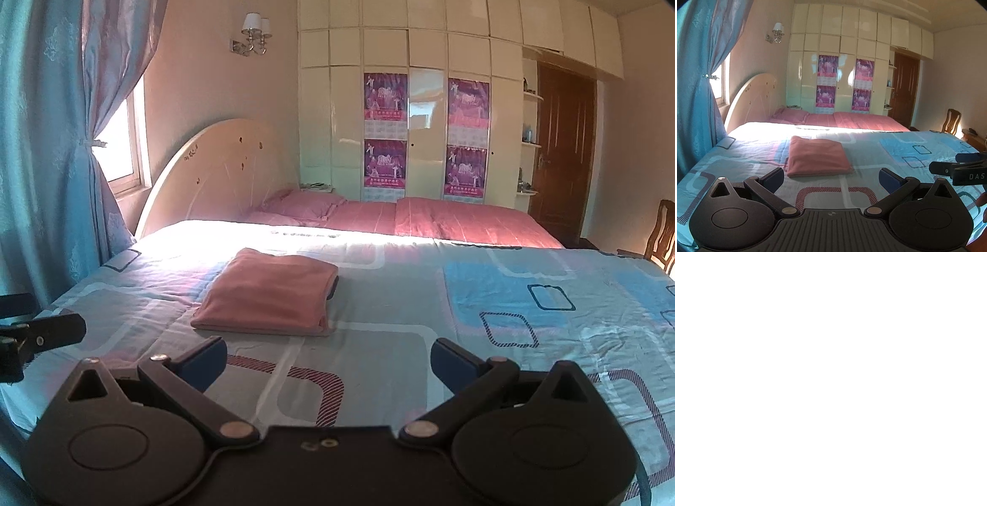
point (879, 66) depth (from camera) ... 9 ft.
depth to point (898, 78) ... 10 ft.
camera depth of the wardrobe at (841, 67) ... 9 ft.
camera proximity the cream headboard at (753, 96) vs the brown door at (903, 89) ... The cream headboard.
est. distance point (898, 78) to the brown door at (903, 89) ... 1 ft.
